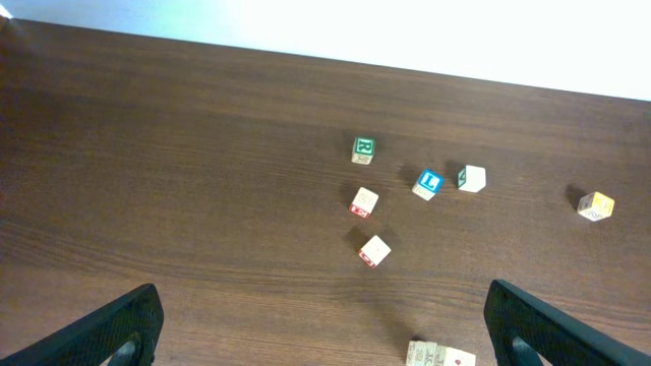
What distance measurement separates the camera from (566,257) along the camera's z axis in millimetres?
500

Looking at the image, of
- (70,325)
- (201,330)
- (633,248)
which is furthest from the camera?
(633,248)

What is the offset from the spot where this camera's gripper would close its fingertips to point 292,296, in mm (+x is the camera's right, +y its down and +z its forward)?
(-45, 119, 351)

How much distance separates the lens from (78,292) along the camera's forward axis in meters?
0.425

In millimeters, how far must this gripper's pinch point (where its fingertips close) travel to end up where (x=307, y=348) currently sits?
373

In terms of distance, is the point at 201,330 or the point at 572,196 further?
the point at 572,196

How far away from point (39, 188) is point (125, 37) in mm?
306

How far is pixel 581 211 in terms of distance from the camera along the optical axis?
526mm

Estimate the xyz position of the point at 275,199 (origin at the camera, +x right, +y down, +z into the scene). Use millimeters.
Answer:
(-77, 24, 499)

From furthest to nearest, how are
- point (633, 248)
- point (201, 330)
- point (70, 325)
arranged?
1. point (633, 248)
2. point (201, 330)
3. point (70, 325)

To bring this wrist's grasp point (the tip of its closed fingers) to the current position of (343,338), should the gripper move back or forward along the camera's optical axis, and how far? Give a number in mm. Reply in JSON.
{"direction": "forward", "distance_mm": 335}

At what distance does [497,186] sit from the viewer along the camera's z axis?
0.539 m

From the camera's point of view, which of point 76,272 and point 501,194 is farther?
point 501,194

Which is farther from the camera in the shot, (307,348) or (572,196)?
(572,196)

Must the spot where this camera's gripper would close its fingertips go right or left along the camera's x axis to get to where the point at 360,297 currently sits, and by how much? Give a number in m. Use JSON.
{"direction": "right", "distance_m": 0.048}

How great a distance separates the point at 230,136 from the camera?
53.5 cm

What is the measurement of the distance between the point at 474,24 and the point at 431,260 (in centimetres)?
37.6

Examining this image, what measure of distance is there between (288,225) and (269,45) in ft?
1.119

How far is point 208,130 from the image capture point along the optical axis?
537 millimetres

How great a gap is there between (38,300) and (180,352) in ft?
0.644

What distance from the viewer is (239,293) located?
1.448 feet

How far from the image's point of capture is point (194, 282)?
44.3 cm

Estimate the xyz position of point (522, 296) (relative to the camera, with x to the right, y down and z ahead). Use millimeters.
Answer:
(49, 28, 81)

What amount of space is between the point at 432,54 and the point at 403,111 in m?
0.116

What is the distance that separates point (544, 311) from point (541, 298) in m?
0.496

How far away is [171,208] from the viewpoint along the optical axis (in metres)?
0.480

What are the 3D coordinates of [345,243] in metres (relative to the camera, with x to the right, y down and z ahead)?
(0.027, 0.087, 0.481)
